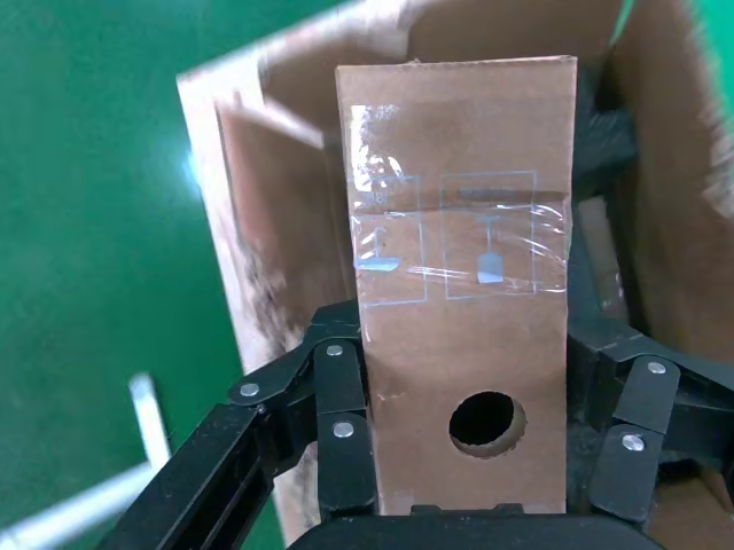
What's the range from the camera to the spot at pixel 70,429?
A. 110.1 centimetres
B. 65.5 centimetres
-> B
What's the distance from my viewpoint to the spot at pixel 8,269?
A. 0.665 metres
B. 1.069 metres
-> A
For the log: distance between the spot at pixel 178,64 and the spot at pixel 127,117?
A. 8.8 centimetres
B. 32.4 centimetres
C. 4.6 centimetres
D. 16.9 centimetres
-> A
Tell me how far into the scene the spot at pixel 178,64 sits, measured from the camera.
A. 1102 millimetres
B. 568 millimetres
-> B
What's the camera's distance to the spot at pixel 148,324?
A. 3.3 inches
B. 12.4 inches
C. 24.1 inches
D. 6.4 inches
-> C
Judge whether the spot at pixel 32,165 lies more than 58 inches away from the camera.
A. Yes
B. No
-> B
